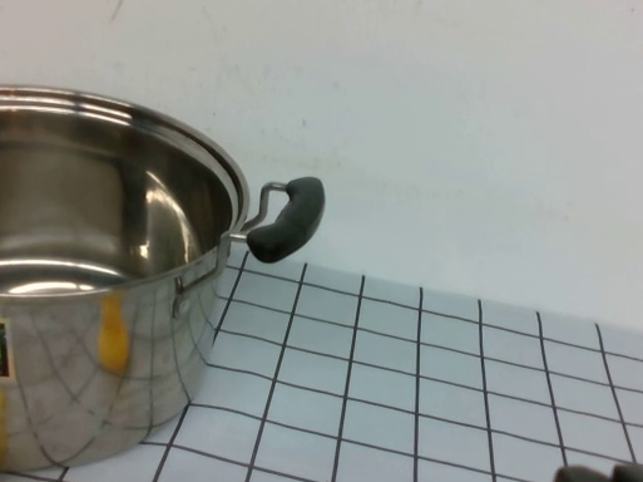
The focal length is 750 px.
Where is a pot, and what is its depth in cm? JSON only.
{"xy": [53, 270], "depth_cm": 41.5}
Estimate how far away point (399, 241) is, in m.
0.49
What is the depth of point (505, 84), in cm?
43.1
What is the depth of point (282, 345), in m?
0.42
